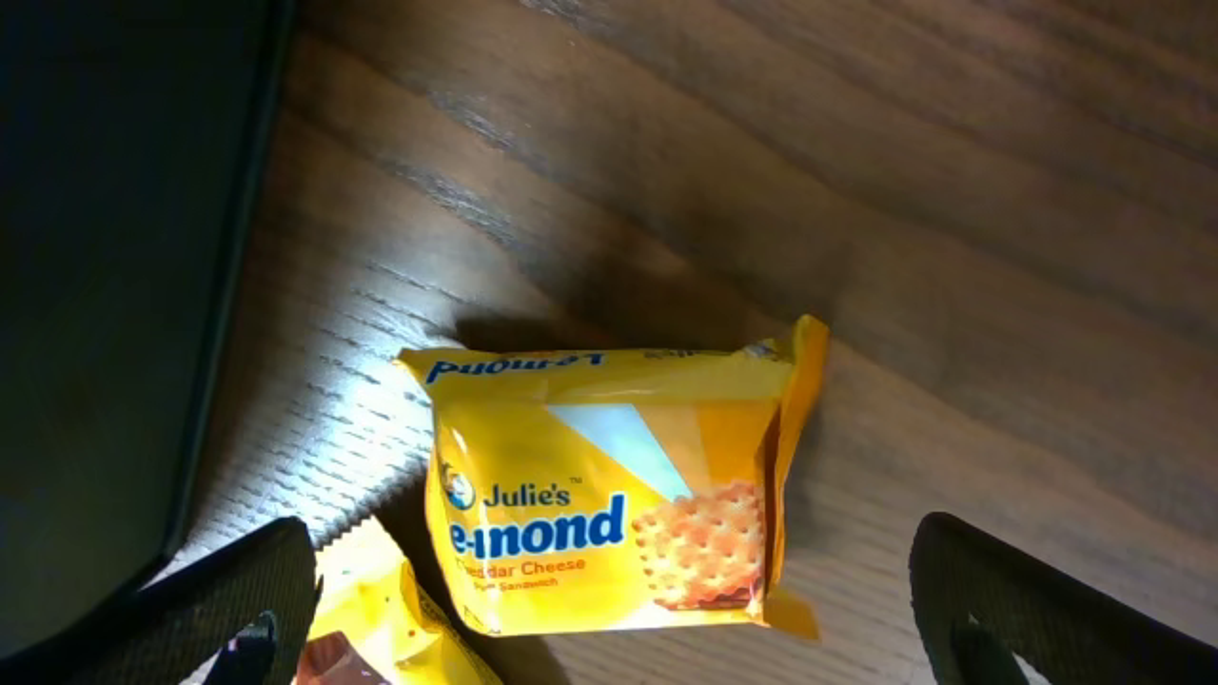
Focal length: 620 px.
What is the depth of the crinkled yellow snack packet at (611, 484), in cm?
11.2
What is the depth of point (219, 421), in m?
0.134
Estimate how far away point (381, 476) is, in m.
0.135
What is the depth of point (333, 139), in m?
0.116
